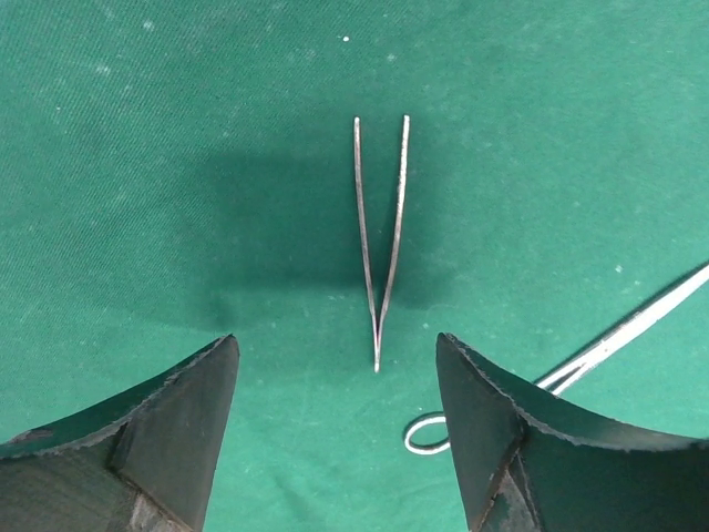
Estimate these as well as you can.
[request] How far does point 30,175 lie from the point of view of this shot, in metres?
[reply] 0.120 metres from the camera.
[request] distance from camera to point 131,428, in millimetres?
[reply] The camera is 76 millimetres from point 131,428.
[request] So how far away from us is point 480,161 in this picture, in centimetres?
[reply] I'd say 12.8 centimetres.
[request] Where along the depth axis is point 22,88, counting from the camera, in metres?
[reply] Estimated at 0.106 metres.
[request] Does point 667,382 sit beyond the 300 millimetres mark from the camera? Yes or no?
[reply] No
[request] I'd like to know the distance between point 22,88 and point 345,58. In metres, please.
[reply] I'd say 0.081 metres.
